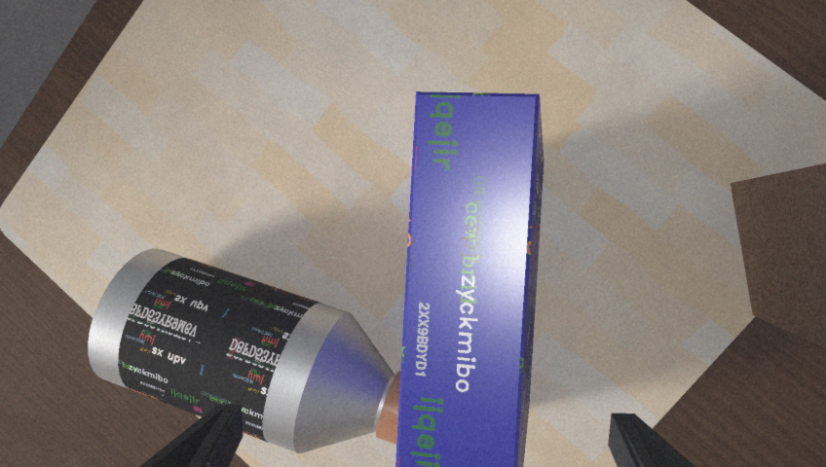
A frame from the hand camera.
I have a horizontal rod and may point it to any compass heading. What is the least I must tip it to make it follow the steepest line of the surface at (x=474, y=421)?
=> 0 degrees
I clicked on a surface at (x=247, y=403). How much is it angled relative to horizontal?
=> 16 degrees
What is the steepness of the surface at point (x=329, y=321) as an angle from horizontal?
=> 67 degrees
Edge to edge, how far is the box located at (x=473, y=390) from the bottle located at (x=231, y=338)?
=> 17 mm
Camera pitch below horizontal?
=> 79 degrees
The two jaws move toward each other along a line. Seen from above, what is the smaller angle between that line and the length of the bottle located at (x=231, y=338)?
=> 16 degrees
